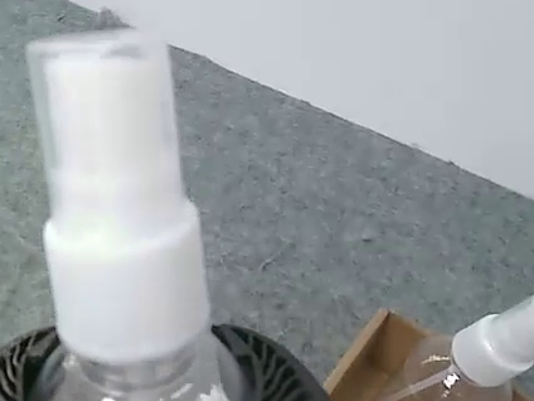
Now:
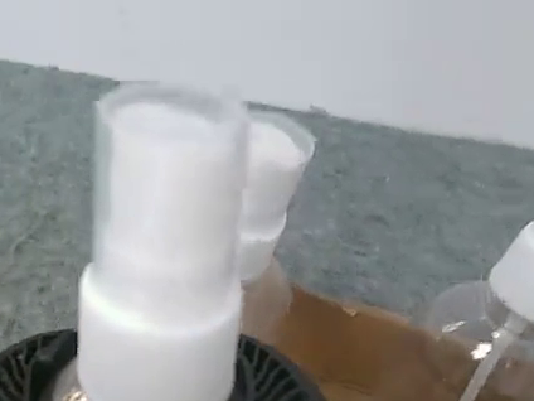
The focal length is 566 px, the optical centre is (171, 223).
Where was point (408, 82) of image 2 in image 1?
out of view
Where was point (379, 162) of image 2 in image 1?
out of view
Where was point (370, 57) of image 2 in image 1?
out of view
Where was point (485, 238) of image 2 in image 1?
out of view
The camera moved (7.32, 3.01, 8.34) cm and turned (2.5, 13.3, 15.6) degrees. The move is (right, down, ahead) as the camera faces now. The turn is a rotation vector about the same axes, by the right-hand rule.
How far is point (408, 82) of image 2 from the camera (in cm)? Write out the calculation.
Same point in image 1: out of view, so can't triangulate
Depth ≈ 48.1 cm
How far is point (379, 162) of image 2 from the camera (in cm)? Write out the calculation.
Same point in image 1: out of view, so can't triangulate
Depth ≈ 46.9 cm
